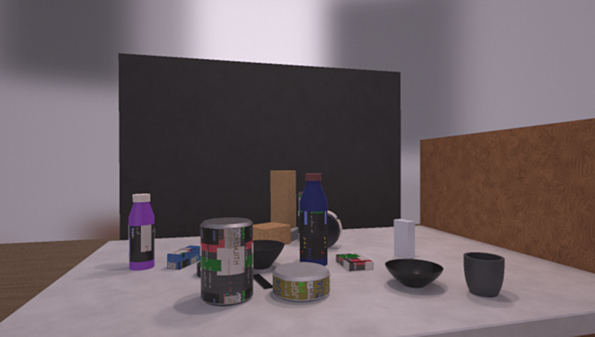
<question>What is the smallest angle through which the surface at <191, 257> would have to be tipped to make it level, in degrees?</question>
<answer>90</answer>
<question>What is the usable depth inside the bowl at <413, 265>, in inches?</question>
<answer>1.1</answer>
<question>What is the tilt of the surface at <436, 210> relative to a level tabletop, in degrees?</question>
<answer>90</answer>
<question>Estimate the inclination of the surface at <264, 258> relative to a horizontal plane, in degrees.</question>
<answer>55</answer>
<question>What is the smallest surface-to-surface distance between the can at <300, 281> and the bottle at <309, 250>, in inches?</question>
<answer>3.5</answer>
